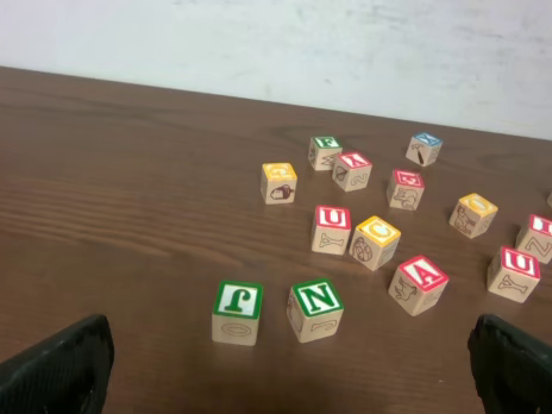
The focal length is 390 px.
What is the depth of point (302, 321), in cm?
25.9
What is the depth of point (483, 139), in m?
0.583
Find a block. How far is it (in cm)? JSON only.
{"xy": [315, 307], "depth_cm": 25.9}
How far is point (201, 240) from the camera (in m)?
0.340
